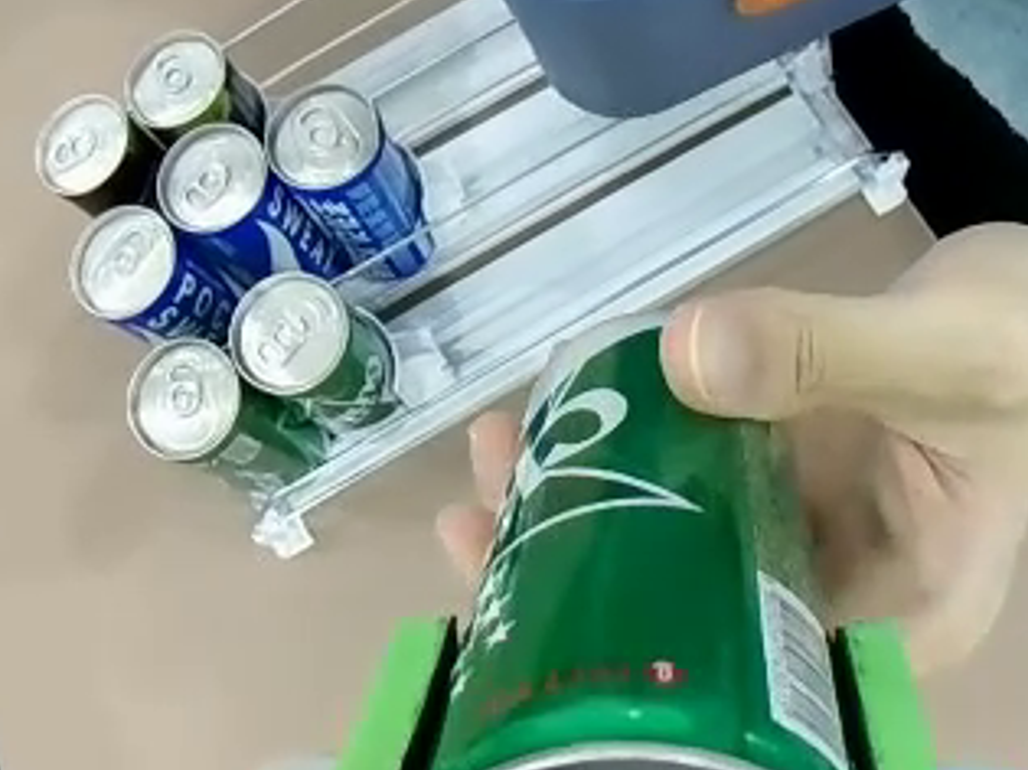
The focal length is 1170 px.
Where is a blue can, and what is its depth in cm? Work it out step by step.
Location: (350, 174)
Edges: (320, 221), (396, 149)
Span in pixels = sqrt((396 - 320)^2 + (221 - 149)^2) = 105 px
True span ≈ 4.7 cm
Depth = focal length * true span / span in pixels = 1170 * 4.7 / 105 = 52.4 cm
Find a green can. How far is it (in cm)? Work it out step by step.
Location: (308, 347)
Edges: (295, 398), (348, 304)
Span in pixels = sqrt((348 - 295)^2 + (398 - 304)^2) = 108 px
True span ≈ 4.4 cm
Depth = focal length * true span / span in pixels = 1170 * 4.4 / 108 = 47.7 cm
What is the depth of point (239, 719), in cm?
57.3
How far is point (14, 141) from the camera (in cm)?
66.0
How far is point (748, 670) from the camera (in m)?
0.12
